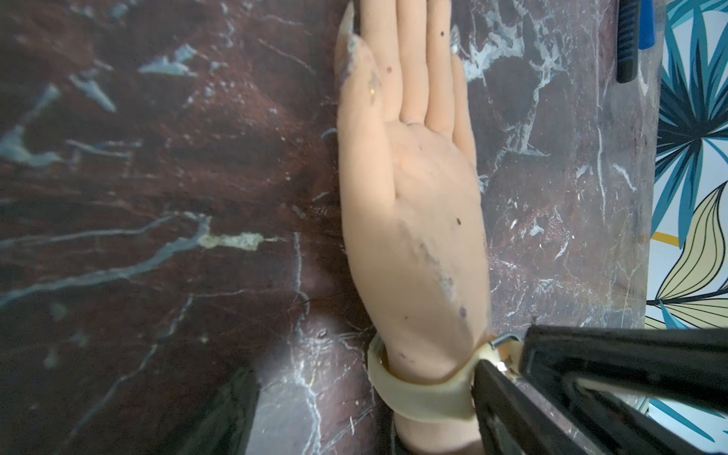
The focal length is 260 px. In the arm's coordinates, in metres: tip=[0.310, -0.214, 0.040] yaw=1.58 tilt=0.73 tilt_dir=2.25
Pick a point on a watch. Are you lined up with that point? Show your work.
Watch: at (421, 398)
Spot straight below the gripper: (330, 343)
Gap right in the picture: about 0.019 m
Gap up in the picture: about -0.010 m
Picture right, in the arm's axes = (cos(yaw), sin(yaw)) = (cos(1.58), sin(1.58)) = (-0.009, 1.000)
Picture up, in the arm's axes = (-sin(yaw), cos(yaw)) = (-1.000, -0.009)
Move = gap right * picture right + gap up * picture up = 0.019 * (-0.009, 1.000) + (-0.010) * (-1.000, -0.009) = (0.010, 0.019) m
Target = tip + move = (0.310, -0.214) + (0.010, 0.019) = (0.320, -0.195) m
Distance to move = sqrt(0.010^2 + 0.019^2) = 0.021 m
Lined up (within 0.02 m)? 0.021 >= 0.02, so no
